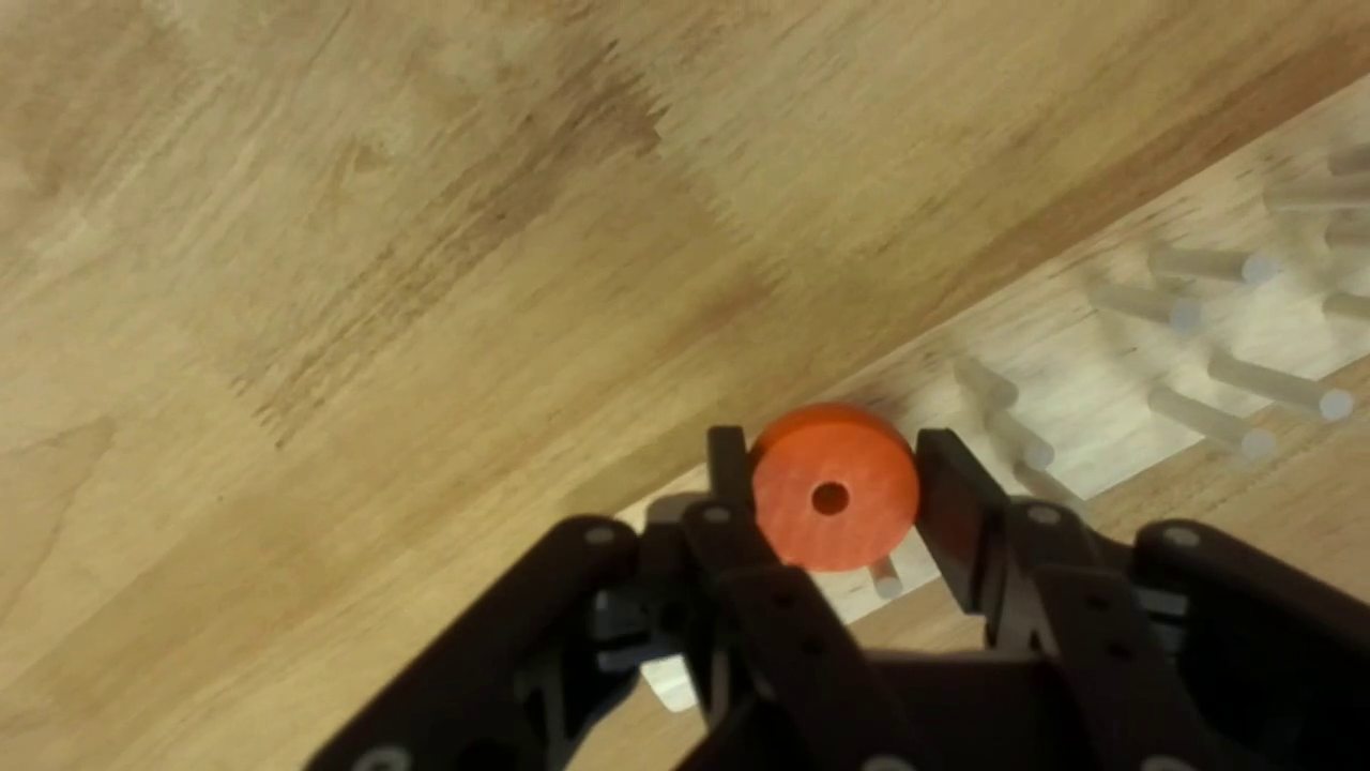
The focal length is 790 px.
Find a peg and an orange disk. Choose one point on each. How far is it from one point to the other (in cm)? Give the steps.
Peg: at (1248, 440), depth ≈ 17.3 cm
Orange disk: at (835, 474), depth ≈ 15.9 cm
Gap in the image plane ≈ 9.4 cm
Depth gap = 17.3 - 15.9 = 1.4 cm
Straight-line distance = √(gap in the image plane² + depth gap²) = √(9.4² + 1.4²) = 9.5 cm
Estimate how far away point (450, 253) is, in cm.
19.7
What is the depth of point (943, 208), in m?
0.185
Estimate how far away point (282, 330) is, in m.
0.205
